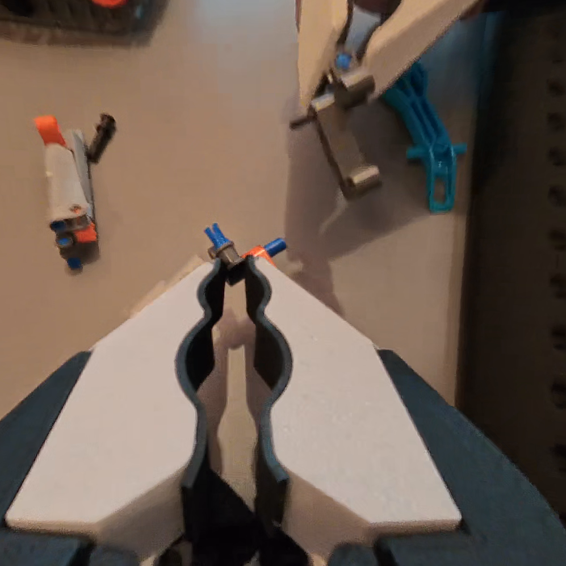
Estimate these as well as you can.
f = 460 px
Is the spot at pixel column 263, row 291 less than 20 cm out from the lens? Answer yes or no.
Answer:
Yes.
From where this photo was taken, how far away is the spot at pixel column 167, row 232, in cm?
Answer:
20.2 cm.
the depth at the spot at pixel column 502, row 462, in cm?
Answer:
7.4 cm.
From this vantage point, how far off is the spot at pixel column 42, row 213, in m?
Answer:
0.199 m.
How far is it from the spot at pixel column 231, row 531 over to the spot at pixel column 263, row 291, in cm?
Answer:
8.0 cm.
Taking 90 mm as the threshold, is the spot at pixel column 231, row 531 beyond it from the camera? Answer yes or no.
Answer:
Yes.
